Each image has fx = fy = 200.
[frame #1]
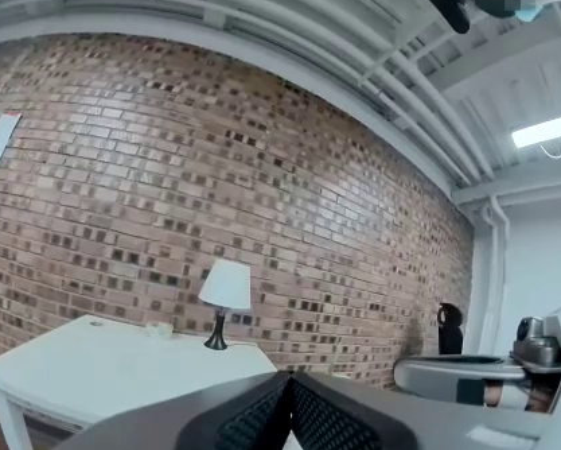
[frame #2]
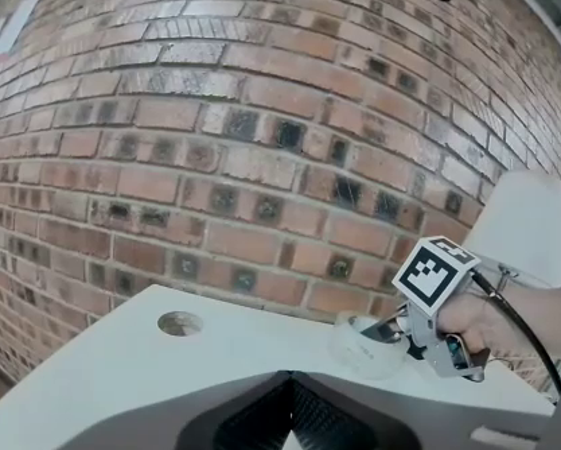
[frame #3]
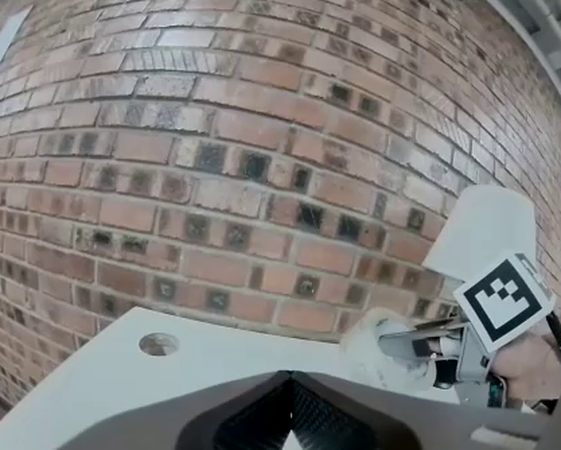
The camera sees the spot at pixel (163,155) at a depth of 12.7 in.
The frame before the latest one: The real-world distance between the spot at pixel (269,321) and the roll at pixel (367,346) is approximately 6.0 in.
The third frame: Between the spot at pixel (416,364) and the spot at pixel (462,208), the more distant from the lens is the spot at pixel (462,208).
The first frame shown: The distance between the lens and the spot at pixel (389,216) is 55.4 in.
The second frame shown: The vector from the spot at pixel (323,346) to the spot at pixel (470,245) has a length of 11.3 in.
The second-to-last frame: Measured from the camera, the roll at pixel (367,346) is 8.1 in away.
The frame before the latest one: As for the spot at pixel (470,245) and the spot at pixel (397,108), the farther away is the spot at pixel (397,108).
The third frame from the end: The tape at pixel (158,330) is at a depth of 24.7 in.
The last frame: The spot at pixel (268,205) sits 13.5 in from the camera.
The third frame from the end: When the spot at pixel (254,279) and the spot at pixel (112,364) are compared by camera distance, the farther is the spot at pixel (254,279).
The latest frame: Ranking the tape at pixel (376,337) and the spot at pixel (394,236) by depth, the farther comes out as the spot at pixel (394,236).
